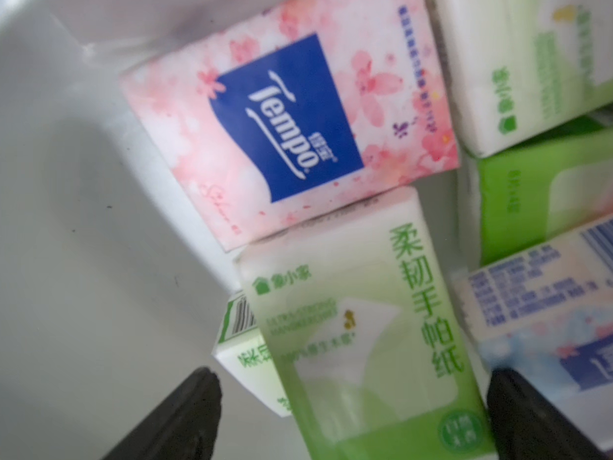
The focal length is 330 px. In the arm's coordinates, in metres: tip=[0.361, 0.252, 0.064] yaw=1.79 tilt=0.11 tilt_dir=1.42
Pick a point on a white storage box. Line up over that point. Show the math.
White storage box: at (60, 301)
Going straight down, the gripper lands at: (355, 380)
Error right in the image ~ -0.093 m
Error up in the image ~ 0.009 m
Image right, in the arm's axes = (cos(yaw), sin(yaw)) = (cos(1.79), sin(1.79)) = (-0.217, 0.976)
Image up, in the arm's axes = (-sin(yaw), cos(yaw)) = (-0.976, -0.217)
Move = error right * image right + error up * image up = -0.093 * (-0.217, 0.976) + 0.009 * (-0.976, -0.217) = (0.011, -0.093) m
New position = tip + move = (0.361, 0.252) + (0.011, -0.093) = (0.372, 0.159) m
Length of the move = sqrt(0.011**2 + (-0.093)**2) = 0.094 m
Lined up before the move (within 0.02 m)? 0.094 >= 0.02, so no
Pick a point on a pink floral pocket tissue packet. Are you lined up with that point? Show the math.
Pink floral pocket tissue packet: at (293, 117)
Going straight down, the gripper lands at: (355, 380)
Error right in the image ~ -0.013 m
Error up in the image ~ 0.065 m
Image right, in the arm's axes = (cos(yaw), sin(yaw)) = (cos(1.79), sin(1.79)) = (-0.217, 0.976)
Image up, in the arm's axes = (-sin(yaw), cos(yaw)) = (-0.976, -0.217)
Move = error right * image right + error up * image up = -0.013 * (-0.217, 0.976) + 0.065 * (-0.976, -0.217) = (-0.061, -0.027) m
New position = tip + move = (0.361, 0.252) + (-0.061, -0.027) = (0.300, 0.225) m
Length of the move = sqrt((-0.061)**2 + (-0.027)**2) = 0.067 m
Lined up (within 0.02 m)? 0.067 >= 0.02, so no
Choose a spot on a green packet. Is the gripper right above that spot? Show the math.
Green packet: at (342, 281)
Going straight down, the gripper lands at: (355, 380)
Error right in the image ~ -0.002 m
Error up in the image ~ 0.029 m
Image right, in the arm's axes = (cos(yaw), sin(yaw)) = (cos(1.79), sin(1.79)) = (-0.217, 0.976)
Image up, in the arm's axes = (-sin(yaw), cos(yaw)) = (-0.976, -0.217)
Move = error right * image right + error up * image up = -0.002 * (-0.217, 0.976) + 0.029 * (-0.976, -0.217) = (-0.028, -0.008) m
New position = tip + move = (0.361, 0.252) + (-0.028, -0.008) = (0.333, 0.244) m
Length of the move = sqrt((-0.028)**2 + (-0.008)**2) = 0.029 m
Lined up (within 0.02 m)? 0.029 >= 0.02, so no
